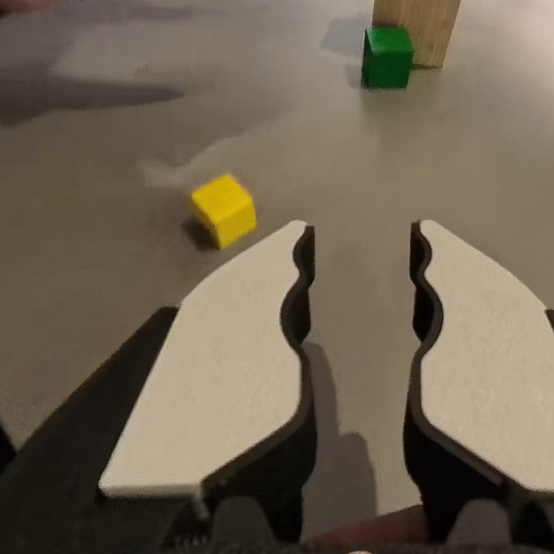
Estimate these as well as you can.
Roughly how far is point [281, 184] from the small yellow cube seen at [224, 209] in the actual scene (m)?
approximately 0.04 metres
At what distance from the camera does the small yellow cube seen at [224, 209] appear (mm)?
approximately 214 millimetres
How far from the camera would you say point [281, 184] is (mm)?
approximately 245 millimetres
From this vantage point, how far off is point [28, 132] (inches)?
approximately 11 inches
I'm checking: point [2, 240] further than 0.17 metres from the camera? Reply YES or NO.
YES
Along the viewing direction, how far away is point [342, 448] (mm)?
approximately 179 millimetres
